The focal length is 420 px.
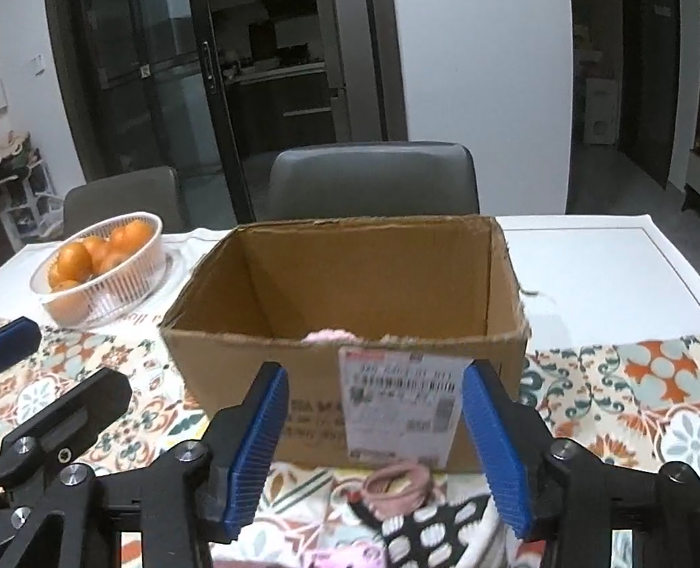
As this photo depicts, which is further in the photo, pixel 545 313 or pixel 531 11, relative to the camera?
pixel 531 11

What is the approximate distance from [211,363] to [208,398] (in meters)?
0.05

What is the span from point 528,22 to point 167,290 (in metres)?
1.28

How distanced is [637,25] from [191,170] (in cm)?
324.6

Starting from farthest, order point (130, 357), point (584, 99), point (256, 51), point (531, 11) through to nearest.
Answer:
point (256, 51), point (584, 99), point (531, 11), point (130, 357)

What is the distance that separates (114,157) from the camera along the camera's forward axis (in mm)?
1779

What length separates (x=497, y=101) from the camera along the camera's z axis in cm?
123.0

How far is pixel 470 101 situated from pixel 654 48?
2125 mm

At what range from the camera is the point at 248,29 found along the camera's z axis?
3137 mm

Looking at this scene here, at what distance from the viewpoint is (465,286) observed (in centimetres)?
35.4

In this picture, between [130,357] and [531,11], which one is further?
[531,11]

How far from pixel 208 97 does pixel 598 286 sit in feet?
5.10

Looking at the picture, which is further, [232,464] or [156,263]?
[156,263]

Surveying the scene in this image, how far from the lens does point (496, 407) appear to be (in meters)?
0.10

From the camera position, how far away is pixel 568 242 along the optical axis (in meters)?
0.54

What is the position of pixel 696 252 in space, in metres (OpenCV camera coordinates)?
(1.773, -0.135, 1.582)

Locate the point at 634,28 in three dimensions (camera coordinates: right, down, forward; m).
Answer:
(2.163, -1.942, 2.166)

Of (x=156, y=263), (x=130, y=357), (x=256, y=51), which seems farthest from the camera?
(x=256, y=51)

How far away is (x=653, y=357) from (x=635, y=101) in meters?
3.23

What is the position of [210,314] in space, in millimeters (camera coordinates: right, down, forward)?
(-113, 25, 322)

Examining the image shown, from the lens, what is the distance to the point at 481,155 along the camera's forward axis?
135.5 centimetres

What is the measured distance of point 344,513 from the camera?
28.4 centimetres

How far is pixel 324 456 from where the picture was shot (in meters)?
0.30
